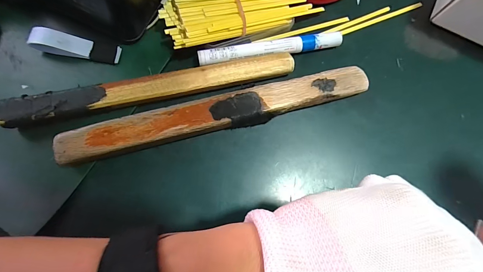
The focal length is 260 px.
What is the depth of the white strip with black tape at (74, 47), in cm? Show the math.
Edges: (28, 36), (119, 59)
Actual size ≈ 9.1 cm
Size in the image = √((119 − 28)² + (59 − 36)²) = 94 px
Distance from the camera = focal length × actual size / size in the image = 260 × 9.1 / 94 = 25.2 cm
